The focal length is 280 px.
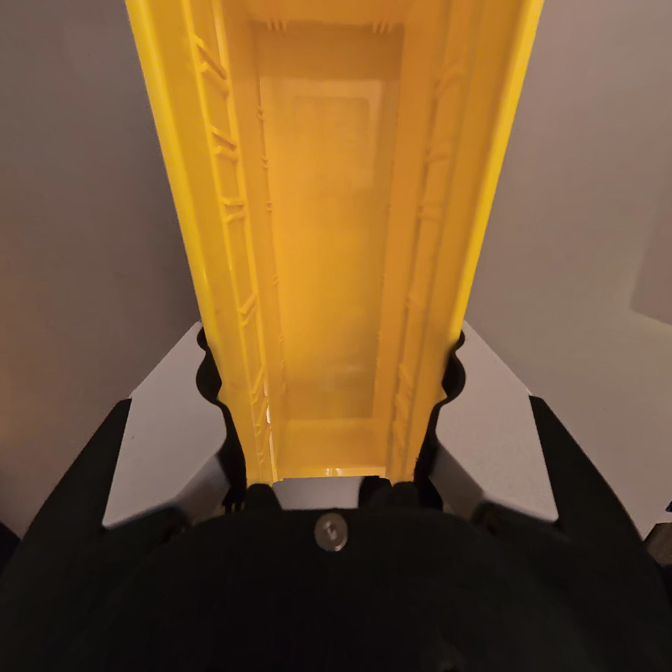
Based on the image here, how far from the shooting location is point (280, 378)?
0.21 m

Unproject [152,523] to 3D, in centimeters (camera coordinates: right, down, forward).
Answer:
(-3.6, 3.7, 5.5)

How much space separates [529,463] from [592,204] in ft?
0.70

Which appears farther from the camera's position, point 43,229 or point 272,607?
point 43,229

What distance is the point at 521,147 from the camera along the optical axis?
17.3cm

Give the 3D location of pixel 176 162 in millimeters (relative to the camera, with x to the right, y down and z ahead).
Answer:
(-49, -53, 86)

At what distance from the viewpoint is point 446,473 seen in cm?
6.8

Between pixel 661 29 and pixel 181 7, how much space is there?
241mm

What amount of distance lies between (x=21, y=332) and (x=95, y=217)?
11.3 cm

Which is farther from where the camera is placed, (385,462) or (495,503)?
(385,462)

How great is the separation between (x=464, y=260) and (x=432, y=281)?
0.02 metres

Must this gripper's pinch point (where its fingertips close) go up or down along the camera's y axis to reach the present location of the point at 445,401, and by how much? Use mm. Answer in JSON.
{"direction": "down", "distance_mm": 33}

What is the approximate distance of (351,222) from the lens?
0.19 meters

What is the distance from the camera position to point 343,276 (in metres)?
0.20

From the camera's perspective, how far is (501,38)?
81mm

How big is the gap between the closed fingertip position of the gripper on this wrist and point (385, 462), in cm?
13.1

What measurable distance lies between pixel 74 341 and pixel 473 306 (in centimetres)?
30.8

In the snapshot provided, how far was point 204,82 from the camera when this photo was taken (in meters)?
0.10

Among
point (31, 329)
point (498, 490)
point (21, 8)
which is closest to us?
point (498, 490)

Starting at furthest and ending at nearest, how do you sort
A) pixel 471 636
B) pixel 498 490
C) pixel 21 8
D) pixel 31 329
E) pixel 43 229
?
pixel 31 329 → pixel 43 229 → pixel 21 8 → pixel 498 490 → pixel 471 636

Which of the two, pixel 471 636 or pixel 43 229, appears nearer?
pixel 471 636

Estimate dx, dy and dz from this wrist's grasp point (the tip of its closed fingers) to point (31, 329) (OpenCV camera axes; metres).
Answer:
(-0.225, 0.009, 0.057)

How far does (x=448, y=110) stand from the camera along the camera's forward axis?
0.354ft

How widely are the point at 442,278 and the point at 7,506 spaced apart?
0.47 meters

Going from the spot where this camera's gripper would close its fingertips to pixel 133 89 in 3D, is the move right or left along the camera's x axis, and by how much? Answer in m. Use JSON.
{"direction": "left", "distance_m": 0.108}

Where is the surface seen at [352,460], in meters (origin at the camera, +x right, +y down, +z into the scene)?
(0.013, 0.098, 0.222)

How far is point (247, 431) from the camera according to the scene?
0.500 ft
